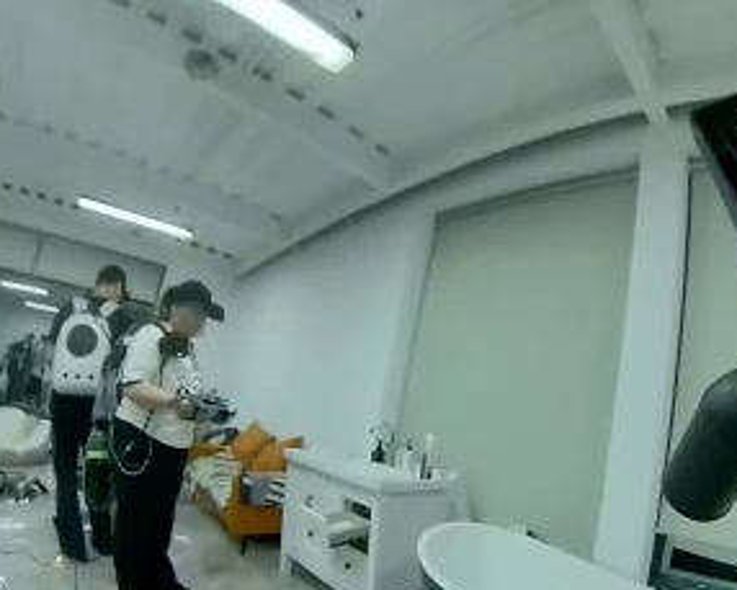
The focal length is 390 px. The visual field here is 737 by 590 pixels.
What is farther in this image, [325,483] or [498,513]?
[325,483]

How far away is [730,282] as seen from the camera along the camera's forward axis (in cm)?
121.1

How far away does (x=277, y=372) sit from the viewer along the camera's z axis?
4079 millimetres

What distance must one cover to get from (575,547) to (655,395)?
82.9 centimetres

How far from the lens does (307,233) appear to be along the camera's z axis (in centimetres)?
418.2

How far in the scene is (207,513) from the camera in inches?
127.27

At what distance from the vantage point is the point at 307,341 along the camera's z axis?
12.174 ft

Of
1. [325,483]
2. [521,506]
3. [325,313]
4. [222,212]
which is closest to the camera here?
[521,506]

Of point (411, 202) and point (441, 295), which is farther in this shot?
point (411, 202)

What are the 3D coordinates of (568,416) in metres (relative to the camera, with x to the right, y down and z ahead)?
(0.917, 0.549, 1.625)

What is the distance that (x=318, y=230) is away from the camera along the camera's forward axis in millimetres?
4101

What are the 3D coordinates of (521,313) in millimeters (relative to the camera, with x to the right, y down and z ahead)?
(825, 72, 2096)

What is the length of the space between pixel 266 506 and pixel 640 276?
8.689 feet

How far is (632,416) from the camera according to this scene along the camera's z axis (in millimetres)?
1238

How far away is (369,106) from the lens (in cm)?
265.5

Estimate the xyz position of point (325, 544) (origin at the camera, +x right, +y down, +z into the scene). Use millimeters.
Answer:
(-258, 1015, 1525)

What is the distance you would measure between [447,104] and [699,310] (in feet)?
6.158

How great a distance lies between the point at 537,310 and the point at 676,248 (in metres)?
0.823

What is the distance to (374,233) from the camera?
3.424 meters

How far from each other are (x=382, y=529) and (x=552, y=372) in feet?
3.712

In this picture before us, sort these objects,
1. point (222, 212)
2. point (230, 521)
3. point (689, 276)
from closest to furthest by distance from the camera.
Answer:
1. point (689, 276)
2. point (230, 521)
3. point (222, 212)

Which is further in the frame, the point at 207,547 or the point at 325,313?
the point at 325,313

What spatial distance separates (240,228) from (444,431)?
3198 mm
